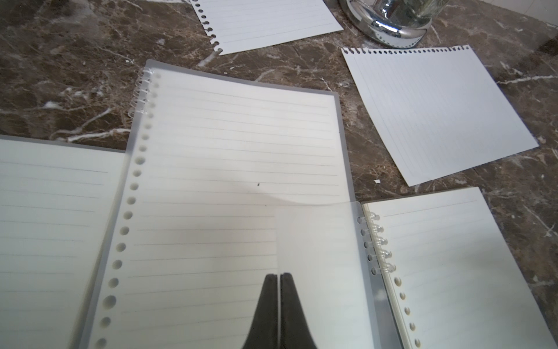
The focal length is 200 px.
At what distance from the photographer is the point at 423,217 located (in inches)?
7.35

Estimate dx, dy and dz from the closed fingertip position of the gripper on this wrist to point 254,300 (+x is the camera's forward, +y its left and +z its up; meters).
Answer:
(0.039, 0.016, -0.031)

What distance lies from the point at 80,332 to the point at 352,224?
0.628ft

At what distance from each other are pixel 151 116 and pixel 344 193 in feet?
0.574

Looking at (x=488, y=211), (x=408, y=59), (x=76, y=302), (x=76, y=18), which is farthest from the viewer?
(x=408, y=59)

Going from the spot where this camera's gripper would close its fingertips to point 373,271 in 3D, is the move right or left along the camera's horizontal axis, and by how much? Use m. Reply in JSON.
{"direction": "right", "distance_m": 0.078}

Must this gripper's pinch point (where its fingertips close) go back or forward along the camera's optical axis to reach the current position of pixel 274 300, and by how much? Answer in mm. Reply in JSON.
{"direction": "back", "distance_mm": 20}

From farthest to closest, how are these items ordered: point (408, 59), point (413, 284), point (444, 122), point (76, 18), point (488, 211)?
point (408, 59), point (444, 122), point (488, 211), point (76, 18), point (413, 284)

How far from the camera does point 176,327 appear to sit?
120 millimetres

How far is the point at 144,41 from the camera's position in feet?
0.633

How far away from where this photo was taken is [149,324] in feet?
0.388

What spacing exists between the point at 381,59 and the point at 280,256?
26.9cm

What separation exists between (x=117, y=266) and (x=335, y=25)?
33.5 centimetres

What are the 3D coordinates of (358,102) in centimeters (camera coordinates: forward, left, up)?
(22.6, -9.4, 7.6)

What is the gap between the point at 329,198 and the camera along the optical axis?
0.564 ft

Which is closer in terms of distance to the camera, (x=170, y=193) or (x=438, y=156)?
(x=170, y=193)

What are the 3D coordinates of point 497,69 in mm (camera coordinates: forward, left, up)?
(318, -361, 159)

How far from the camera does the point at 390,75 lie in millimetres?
254

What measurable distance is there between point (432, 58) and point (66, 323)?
45.9 cm

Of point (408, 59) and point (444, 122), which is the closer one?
point (444, 122)

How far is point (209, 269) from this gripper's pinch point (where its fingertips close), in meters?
0.062

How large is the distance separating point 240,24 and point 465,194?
30.8cm

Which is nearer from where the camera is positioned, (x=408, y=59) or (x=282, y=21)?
(x=282, y=21)

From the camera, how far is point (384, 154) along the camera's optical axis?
20.8 centimetres

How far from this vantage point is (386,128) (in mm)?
221

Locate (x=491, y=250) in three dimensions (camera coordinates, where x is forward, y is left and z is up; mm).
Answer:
(192, -212, -71)

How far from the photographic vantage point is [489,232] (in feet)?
0.653
